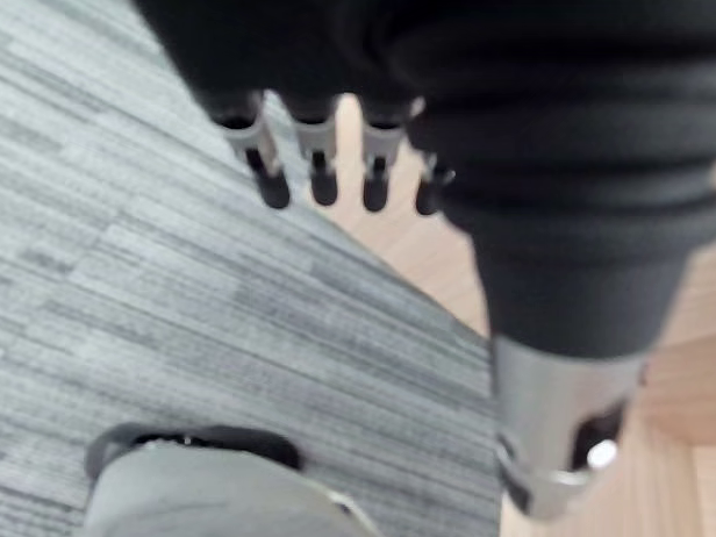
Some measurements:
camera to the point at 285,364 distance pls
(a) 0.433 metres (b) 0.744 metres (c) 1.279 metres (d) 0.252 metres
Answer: (a) 0.433 metres
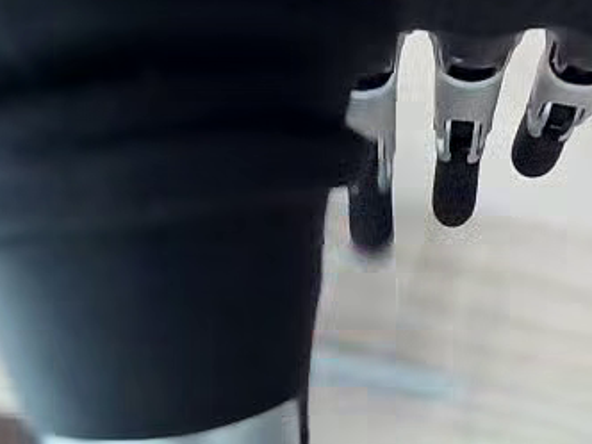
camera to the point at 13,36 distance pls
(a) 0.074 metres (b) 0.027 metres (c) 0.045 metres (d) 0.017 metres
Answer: (c) 0.045 metres
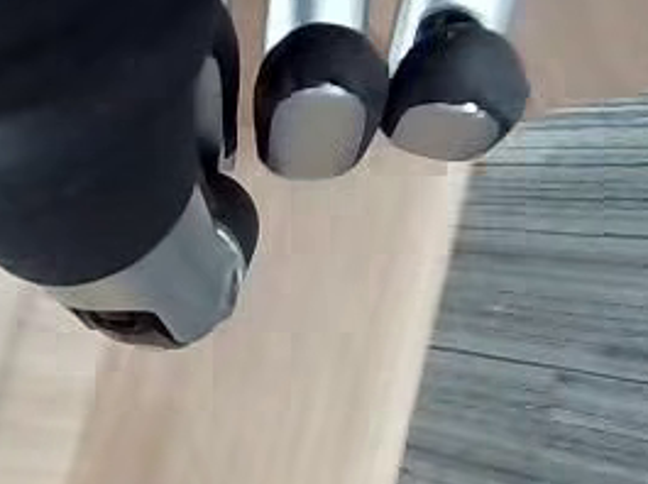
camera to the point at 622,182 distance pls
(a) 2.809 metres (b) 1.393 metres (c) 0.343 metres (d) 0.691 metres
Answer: (d) 0.691 metres
